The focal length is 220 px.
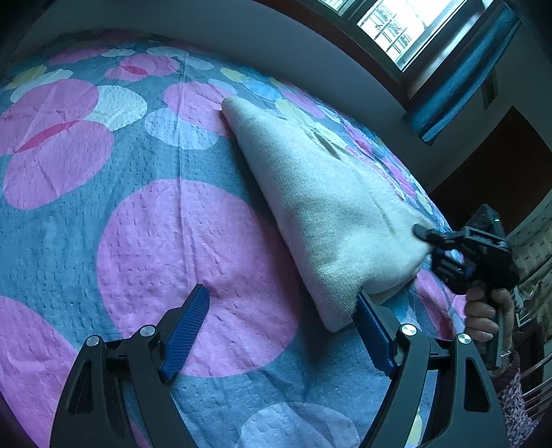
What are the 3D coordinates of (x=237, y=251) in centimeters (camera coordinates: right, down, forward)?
(-2.5, 1.8, 13.7)

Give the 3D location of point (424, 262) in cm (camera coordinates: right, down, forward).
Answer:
(25.5, 6.4, 29.9)

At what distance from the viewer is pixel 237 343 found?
9.9cm

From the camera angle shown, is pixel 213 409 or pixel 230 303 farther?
pixel 230 303

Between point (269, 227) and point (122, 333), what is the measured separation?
12.6cm

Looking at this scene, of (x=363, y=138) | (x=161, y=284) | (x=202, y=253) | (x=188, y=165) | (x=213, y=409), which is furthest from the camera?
(x=363, y=138)

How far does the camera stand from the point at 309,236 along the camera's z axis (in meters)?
0.13

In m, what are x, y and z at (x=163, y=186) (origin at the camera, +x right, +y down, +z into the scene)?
(-0.079, -0.027, 0.135)

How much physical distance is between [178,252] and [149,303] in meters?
0.04

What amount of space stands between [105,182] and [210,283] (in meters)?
0.10

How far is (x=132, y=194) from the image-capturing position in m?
0.12

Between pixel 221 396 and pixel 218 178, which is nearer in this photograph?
pixel 221 396

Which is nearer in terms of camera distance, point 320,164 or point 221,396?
point 221,396

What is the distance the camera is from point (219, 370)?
0.08m

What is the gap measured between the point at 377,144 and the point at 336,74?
32.6 centimetres

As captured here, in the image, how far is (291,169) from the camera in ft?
0.52

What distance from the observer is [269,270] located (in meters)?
0.14

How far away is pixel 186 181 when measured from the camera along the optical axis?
15.1 centimetres

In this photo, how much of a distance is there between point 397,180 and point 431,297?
400 mm

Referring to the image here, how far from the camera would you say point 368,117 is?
882 mm

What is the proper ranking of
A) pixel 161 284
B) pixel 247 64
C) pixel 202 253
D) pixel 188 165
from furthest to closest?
pixel 247 64
pixel 188 165
pixel 202 253
pixel 161 284

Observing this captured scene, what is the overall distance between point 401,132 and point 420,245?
1.18 m

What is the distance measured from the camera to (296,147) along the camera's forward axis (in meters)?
0.18
